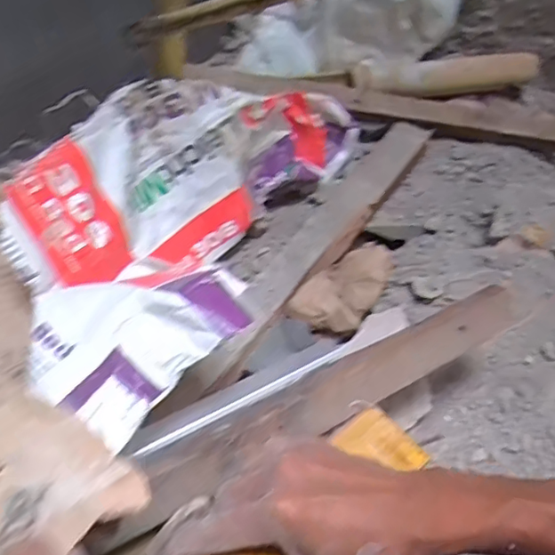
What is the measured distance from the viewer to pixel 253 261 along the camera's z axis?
77.9 cm

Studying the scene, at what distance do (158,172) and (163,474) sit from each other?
1.273ft

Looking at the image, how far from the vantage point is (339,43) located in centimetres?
93.4

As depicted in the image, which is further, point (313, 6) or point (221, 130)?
point (313, 6)

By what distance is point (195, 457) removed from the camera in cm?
42.6

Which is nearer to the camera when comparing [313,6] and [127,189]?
[127,189]

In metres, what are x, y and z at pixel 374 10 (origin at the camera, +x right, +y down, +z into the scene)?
(0.153, -0.424, 0.911)

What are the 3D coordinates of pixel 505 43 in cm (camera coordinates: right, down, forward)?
(38.3, -39.3, 96.2)

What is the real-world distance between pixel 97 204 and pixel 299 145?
353 millimetres

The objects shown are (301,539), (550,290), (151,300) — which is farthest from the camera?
(550,290)

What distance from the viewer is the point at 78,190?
593 millimetres

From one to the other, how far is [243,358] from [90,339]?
0.657 ft

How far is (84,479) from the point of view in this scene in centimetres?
30.1

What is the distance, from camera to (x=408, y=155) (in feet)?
2.745

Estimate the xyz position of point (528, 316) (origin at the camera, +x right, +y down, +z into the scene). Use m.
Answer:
(0.274, 0.042, 0.626)

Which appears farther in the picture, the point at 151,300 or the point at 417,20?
the point at 417,20

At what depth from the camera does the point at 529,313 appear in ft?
2.072

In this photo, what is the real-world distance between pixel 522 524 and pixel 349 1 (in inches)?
31.11

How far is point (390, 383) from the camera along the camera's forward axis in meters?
0.488

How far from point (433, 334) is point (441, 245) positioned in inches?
10.13

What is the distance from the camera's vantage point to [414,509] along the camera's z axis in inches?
12.26

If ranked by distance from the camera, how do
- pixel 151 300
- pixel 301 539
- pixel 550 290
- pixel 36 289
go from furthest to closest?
1. pixel 550 290
2. pixel 36 289
3. pixel 151 300
4. pixel 301 539

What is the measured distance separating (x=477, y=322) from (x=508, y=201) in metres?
0.327
